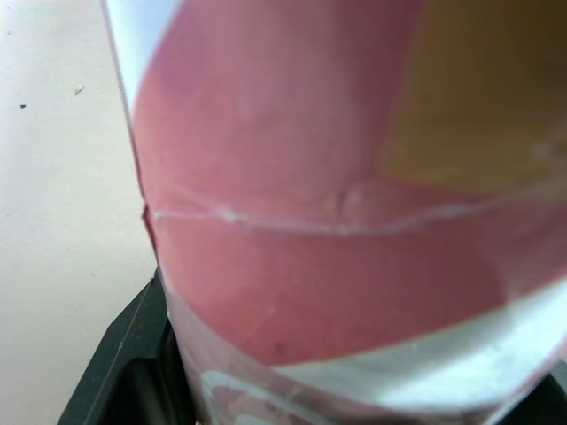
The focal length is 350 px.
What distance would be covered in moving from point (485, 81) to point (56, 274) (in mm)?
137

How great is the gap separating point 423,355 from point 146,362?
0.06 m

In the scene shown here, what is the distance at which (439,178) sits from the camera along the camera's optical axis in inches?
3.74

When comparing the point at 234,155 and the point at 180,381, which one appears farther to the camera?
the point at 234,155

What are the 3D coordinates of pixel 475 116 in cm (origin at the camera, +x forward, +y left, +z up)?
(9.9, -5.5, 2.8)

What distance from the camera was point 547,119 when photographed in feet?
0.34

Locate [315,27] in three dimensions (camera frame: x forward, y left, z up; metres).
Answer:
(0.093, -0.008, 0.050)

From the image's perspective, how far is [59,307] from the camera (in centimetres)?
9.7

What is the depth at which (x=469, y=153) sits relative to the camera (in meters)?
0.10

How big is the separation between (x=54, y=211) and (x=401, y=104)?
111 mm

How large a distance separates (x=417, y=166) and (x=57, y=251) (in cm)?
10.9

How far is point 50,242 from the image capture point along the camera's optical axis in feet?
0.35

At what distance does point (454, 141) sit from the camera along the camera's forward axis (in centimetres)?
9.7

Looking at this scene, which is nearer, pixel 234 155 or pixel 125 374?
pixel 125 374

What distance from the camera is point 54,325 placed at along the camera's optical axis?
9.4 centimetres

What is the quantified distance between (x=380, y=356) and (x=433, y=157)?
55mm

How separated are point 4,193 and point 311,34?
0.11 m

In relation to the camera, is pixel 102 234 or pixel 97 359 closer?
pixel 97 359

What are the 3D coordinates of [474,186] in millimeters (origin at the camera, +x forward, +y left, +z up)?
(96, -52, 7)

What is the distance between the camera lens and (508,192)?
9.8 cm

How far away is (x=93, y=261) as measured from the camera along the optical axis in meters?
0.10
